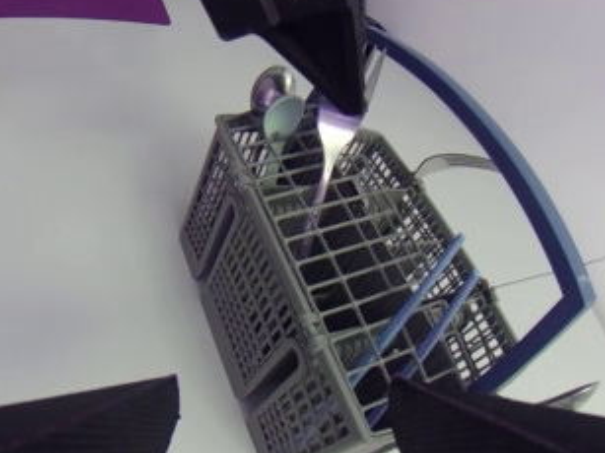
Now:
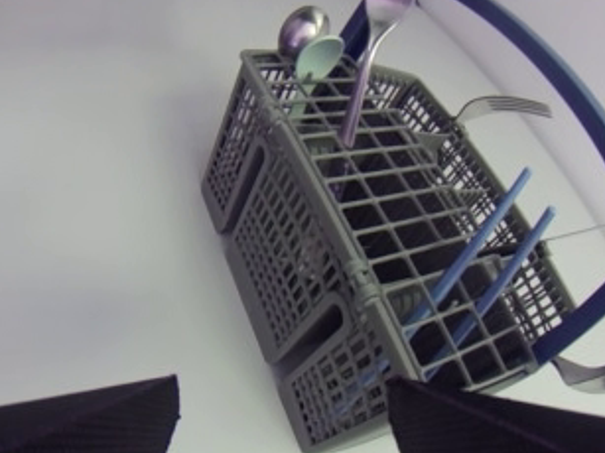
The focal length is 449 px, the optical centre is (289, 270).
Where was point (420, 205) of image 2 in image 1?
[374, 255]
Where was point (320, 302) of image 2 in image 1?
[280, 346]
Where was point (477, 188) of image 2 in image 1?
[432, 239]
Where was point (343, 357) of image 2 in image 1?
[300, 395]
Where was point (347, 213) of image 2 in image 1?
[304, 269]
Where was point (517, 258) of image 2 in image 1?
[454, 306]
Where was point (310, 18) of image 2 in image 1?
[280, 81]
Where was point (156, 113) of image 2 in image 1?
[137, 162]
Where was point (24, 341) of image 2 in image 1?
[17, 375]
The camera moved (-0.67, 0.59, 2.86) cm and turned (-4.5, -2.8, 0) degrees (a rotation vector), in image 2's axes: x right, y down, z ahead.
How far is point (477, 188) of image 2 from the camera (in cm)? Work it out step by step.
Same point in image 1: (432, 239)
Lens distortion: too large to triangulate
Depth ≈ 27.5 cm
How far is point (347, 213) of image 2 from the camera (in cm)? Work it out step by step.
Same point in image 1: (304, 269)
Lens distortion: small
Without the rotation = (304, 269) rotated by (4.5, 2.8, 0) degrees = (326, 234)
Parallax in x = 326 − 347 = -21 px
Pixels from centre = 326 − 289 = 37 px
Depth = (focal length × move right − pixels from centre × move ahead) / parallax = (449 × (-0.67) − 37 × 2.86) / (-21) = (-300.83 − 105.82) / (-21) = -406.65 / (-21) = 19.4 cm
